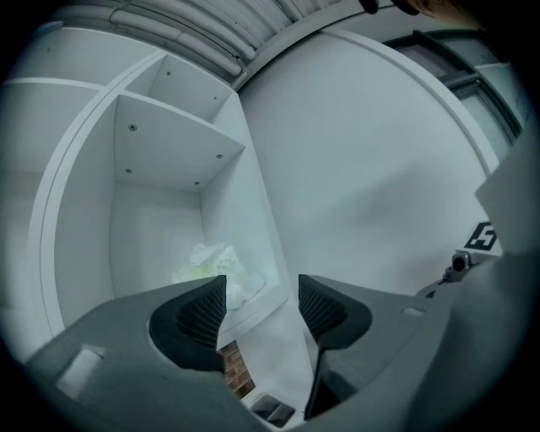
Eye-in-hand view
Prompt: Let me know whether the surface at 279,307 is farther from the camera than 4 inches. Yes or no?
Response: Yes

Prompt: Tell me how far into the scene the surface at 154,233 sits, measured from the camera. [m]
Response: Around 0.258 metres

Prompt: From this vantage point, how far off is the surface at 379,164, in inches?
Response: Around 13.8 inches

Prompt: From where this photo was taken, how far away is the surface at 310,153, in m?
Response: Around 0.517 metres

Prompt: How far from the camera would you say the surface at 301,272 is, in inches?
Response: Around 20.5 inches

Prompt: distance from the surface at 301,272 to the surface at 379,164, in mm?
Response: Around 528 millimetres

